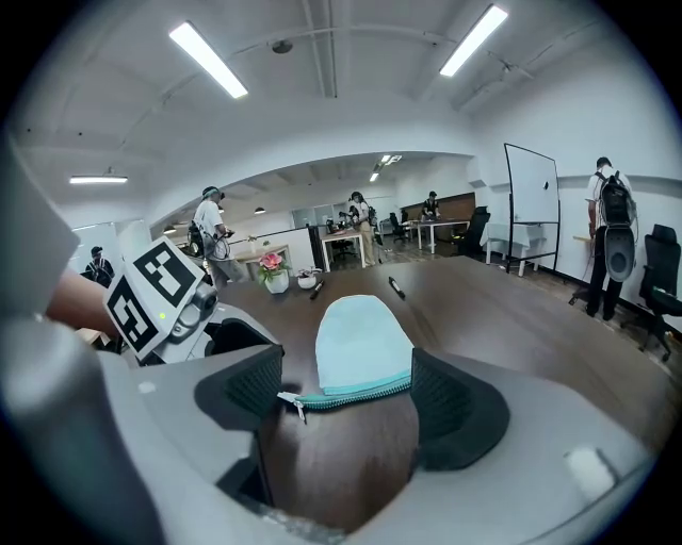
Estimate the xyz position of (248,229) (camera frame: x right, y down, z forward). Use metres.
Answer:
(-2.943, -1.268, 4.483)

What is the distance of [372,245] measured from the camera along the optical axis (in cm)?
322.1

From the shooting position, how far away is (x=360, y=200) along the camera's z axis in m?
3.064

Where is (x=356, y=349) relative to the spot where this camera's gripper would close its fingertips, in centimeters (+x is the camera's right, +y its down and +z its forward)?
(2.6, 6.7, 12.2)

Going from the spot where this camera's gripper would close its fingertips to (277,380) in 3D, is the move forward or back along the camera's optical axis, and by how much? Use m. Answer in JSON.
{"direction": "back", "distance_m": 0.031}

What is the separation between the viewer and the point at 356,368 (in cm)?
19.3

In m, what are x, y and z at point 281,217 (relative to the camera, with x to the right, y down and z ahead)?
(-1.819, -1.546, 4.424)

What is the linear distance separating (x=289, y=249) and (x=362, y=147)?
2.198m

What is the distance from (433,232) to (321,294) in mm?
3711

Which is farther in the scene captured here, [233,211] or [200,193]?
[233,211]

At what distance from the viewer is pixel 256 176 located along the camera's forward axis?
2468 mm

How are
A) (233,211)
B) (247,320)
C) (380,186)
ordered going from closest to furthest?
(247,320) → (233,211) → (380,186)

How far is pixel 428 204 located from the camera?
149.91 inches

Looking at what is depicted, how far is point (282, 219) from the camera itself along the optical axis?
175.04 inches

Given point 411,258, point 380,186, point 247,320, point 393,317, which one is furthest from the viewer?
point 380,186

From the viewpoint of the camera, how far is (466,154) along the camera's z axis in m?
2.239

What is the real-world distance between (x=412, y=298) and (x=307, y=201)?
485.2 centimetres

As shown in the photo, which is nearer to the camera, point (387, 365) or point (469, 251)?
point (387, 365)

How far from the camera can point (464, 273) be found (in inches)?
18.63

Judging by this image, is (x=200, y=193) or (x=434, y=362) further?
(x=200, y=193)

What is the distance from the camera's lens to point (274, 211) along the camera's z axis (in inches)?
171.73

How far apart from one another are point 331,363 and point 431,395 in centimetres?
17.3

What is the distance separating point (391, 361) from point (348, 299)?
12.9cm

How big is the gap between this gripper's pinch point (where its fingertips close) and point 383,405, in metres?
0.126

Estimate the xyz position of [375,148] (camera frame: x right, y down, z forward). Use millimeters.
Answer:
(537, -2067, 2318)

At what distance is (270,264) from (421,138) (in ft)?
10.860

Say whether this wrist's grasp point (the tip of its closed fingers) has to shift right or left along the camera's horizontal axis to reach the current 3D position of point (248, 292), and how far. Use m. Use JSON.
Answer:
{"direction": "left", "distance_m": 0.380}
